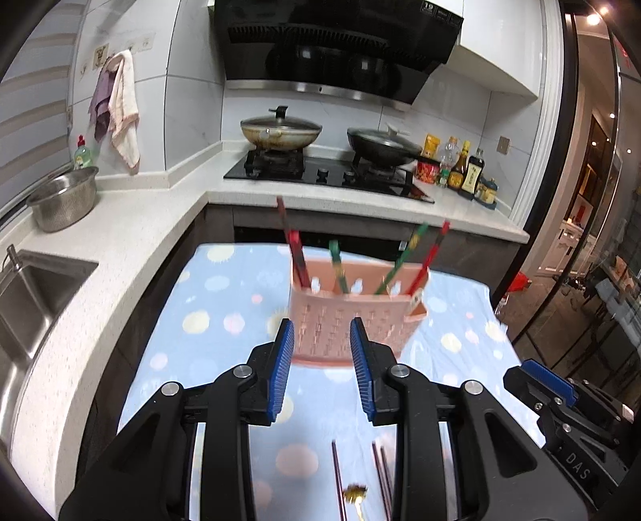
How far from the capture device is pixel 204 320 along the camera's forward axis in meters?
0.356

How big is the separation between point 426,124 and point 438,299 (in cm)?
106.3

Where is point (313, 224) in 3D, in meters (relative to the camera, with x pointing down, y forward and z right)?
(-0.111, 0.760, -0.025)

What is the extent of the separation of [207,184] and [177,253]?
29.3 cm

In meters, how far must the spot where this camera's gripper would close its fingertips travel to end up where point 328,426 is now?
0.217

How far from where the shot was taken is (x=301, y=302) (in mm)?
261

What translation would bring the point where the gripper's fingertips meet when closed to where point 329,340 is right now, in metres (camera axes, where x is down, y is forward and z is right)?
(0.068, 0.172, 0.010)

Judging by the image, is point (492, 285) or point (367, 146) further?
point (492, 285)

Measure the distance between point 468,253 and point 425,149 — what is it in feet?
2.093

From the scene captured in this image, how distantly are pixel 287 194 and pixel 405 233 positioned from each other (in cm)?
41.3

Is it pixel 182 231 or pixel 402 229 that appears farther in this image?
pixel 402 229

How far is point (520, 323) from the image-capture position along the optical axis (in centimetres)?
152.7

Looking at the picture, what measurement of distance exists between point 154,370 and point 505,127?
1643mm

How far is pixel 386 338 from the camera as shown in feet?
1.026

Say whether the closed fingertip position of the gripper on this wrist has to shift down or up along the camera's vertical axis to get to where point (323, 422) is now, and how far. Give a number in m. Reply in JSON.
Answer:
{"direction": "down", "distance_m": 0.170}

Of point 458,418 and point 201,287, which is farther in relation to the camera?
point 201,287

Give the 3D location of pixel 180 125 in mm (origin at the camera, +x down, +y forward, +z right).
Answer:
(-440, 624, -463)

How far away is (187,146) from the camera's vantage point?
2.362 ft

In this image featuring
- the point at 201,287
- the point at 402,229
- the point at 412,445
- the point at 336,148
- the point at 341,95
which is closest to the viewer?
the point at 412,445

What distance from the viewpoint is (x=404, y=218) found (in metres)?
0.758

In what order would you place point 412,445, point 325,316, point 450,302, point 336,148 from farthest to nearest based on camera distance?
point 336,148 → point 450,302 → point 325,316 → point 412,445

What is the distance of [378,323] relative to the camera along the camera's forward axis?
0.287 m

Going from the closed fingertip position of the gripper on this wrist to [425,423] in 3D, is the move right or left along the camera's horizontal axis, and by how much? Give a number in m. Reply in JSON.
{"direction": "right", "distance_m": 0.029}

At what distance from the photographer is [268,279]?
0.464m

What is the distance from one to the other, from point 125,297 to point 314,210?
0.563 m

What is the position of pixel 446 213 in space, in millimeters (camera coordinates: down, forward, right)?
(-164, 787, 446)

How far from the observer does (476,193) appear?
107.3cm
